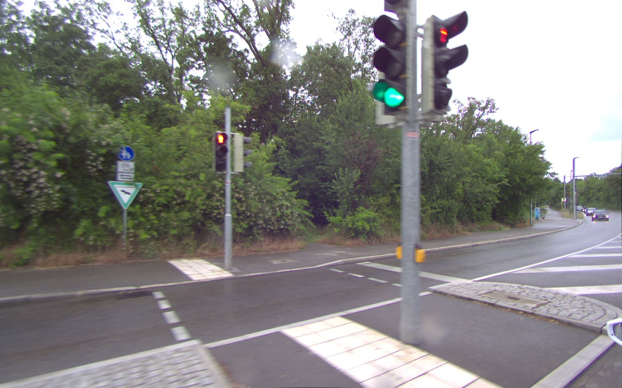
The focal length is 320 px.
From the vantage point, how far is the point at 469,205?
23740 mm

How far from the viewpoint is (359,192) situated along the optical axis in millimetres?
14630

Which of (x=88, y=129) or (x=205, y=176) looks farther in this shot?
(x=205, y=176)

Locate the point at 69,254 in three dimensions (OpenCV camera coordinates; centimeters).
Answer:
(-626, 144, 818)

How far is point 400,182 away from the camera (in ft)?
11.0

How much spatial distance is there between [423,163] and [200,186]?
9928mm

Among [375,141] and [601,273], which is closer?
[601,273]

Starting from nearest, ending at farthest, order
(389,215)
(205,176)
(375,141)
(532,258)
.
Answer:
(532,258), (205,176), (375,141), (389,215)

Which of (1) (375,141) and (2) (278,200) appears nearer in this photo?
(2) (278,200)

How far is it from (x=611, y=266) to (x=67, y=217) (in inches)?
565

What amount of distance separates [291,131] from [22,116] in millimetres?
15285

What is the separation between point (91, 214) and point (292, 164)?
12.7m

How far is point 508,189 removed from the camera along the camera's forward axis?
27096mm

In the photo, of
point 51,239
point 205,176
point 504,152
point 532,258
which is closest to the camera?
point 51,239

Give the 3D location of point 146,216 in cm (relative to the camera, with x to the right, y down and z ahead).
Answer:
(-501, 59, 959)

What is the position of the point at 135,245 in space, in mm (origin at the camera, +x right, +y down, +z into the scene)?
(-5130, 1371, 9219)

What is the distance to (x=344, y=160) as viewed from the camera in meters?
14.1

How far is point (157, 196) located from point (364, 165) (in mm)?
8117

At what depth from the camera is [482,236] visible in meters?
15.1

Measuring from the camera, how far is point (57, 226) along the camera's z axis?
8622 mm

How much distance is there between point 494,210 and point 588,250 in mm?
18981

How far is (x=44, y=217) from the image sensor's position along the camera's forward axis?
344 inches

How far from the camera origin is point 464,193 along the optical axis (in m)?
23.3
